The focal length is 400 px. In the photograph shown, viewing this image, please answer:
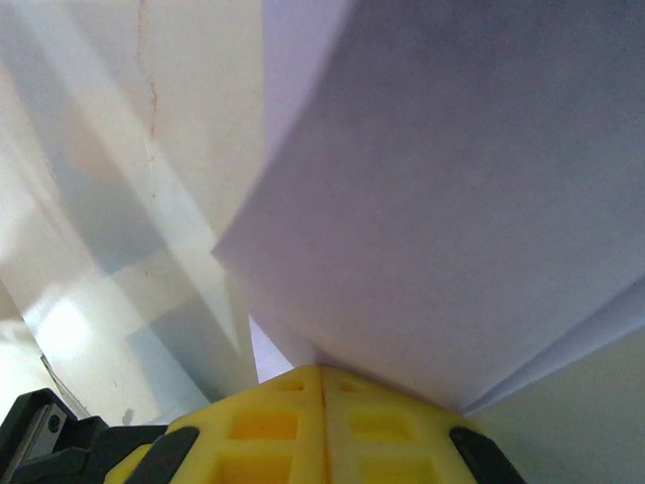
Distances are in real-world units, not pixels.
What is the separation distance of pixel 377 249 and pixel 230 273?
51mm

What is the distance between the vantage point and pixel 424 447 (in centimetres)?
5.9

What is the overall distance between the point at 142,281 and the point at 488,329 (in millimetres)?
133

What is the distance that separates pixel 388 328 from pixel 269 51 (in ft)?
0.172

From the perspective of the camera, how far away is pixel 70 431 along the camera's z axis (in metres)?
0.153

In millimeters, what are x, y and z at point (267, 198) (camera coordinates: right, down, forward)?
(-11, -9, 81)

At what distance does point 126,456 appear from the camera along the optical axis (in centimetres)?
12.1

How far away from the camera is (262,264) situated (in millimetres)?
93

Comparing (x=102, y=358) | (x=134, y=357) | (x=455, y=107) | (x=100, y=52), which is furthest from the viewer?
(x=102, y=358)

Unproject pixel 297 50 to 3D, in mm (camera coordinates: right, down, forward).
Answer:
(-4, -30, 61)

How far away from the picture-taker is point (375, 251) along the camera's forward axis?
0.068 meters

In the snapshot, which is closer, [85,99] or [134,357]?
[85,99]

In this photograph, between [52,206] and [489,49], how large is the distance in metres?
0.213

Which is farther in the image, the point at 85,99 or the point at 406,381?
the point at 85,99

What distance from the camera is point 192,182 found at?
9.7 centimetres

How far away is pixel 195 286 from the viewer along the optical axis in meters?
0.123

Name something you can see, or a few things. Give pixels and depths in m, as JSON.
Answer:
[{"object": "paper", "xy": [454, 202], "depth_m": 0.055}]

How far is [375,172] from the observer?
0.061 m
